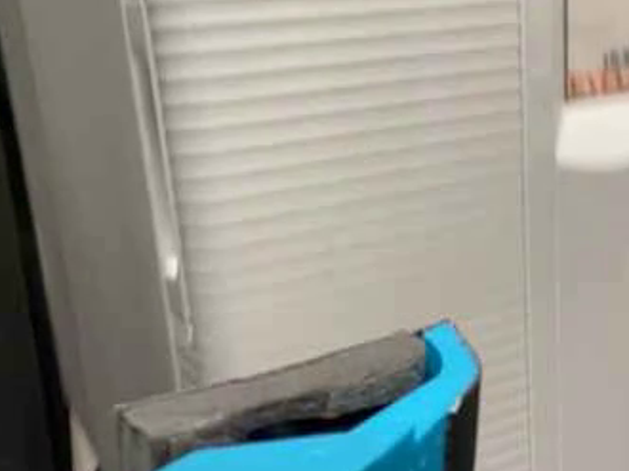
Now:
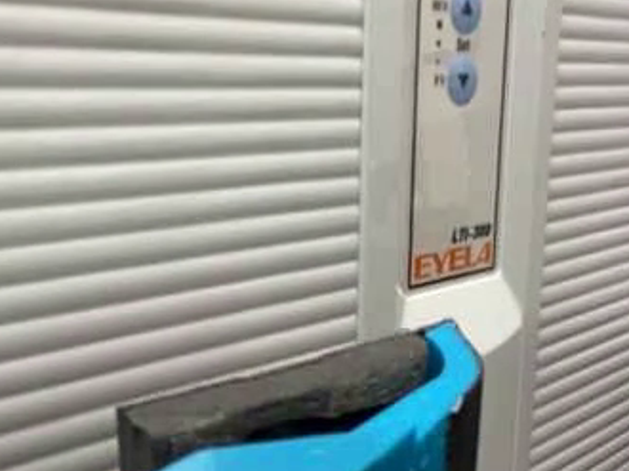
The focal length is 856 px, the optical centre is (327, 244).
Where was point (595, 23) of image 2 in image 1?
out of view
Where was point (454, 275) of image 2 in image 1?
[607, 94]
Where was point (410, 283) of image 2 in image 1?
[568, 96]
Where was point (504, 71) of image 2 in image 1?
out of view
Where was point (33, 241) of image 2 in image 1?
[295, 51]
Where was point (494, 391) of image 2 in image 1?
out of view
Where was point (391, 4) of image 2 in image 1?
out of view
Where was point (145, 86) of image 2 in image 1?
out of view
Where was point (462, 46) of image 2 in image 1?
out of view
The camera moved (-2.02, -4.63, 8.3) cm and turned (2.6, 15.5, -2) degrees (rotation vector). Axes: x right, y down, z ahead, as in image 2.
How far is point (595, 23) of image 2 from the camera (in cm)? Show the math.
Same point in image 1: out of view, so can't triangulate
Estimated depth: about 26.6 cm
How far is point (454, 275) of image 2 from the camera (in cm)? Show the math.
Same point in image 1: (607, 94)
Lens distortion: small
With the camera's turn undone = (607, 94) rotated by (-2.6, -15.5, 2) degrees = (369, 146)
Parallax in y = 146 - 275 = -129 px
Pixels from centre = 146 - 244 = -98 px
Depth = (focal length * move down - pixels from centre * move ahead) / parallax = (856 * (-4.63) - (-98) * 8.3) / (-129) = (-3963.28 - (-813.4)) / (-129) = -3149.88 / (-129) = 24.4 cm
